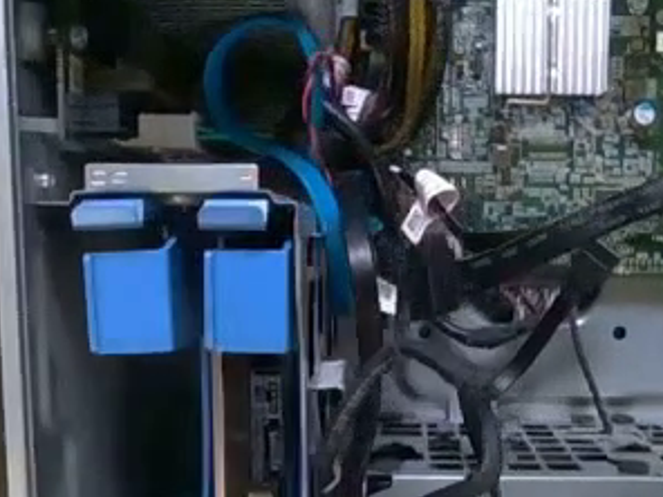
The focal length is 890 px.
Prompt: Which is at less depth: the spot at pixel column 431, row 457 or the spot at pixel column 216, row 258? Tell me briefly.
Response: The spot at pixel column 216, row 258 is nearer.

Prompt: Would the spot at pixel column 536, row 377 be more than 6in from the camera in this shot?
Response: yes

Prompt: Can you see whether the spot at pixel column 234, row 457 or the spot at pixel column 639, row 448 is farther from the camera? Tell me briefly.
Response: Probably the spot at pixel column 639, row 448.

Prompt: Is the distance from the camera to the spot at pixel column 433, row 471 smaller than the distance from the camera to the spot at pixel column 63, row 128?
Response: no

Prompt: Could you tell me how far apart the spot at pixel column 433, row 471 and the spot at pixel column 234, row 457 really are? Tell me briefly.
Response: I'd say 3.3in.

